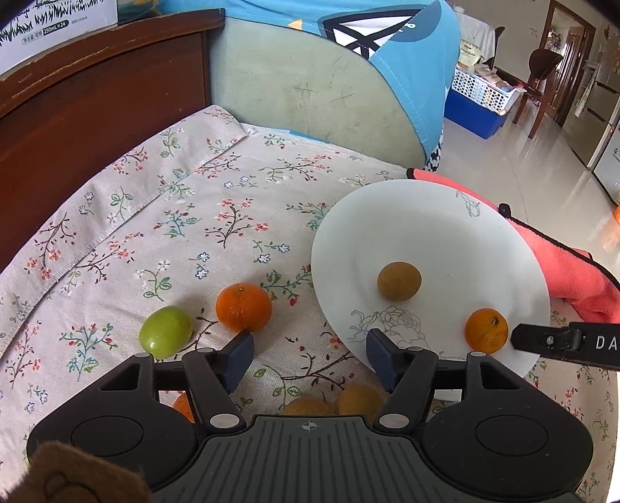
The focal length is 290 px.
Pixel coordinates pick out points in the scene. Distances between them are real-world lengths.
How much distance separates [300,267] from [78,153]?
23.8cm

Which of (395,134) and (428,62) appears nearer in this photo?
(428,62)

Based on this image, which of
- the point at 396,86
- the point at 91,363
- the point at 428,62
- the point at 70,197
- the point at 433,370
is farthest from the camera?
the point at 396,86

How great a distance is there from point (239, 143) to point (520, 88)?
1.630 meters

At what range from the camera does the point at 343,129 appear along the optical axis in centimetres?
33.3

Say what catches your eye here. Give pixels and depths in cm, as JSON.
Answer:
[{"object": "round white ceramic plate", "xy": [446, 240], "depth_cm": 22.6}, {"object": "brownish round fruit", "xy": [399, 281], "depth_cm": 18.1}, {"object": "yellow-orange fruit", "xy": [359, 401], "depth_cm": 13.4}]

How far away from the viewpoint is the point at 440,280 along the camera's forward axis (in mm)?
204

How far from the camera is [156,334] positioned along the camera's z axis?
0.145m

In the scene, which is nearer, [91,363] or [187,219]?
[91,363]

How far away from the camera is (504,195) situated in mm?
951

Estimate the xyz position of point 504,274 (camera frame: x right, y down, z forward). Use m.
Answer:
(0.164, 0.006, 0.206)

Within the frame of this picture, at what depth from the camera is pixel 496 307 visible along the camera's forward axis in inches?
7.59

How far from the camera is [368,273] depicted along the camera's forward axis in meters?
0.200

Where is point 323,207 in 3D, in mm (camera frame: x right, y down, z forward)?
(12, -56, 264)

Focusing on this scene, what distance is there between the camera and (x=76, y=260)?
192mm

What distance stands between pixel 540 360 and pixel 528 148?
2020 mm

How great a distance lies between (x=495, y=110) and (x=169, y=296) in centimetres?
170.7

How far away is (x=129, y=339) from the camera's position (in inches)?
6.27
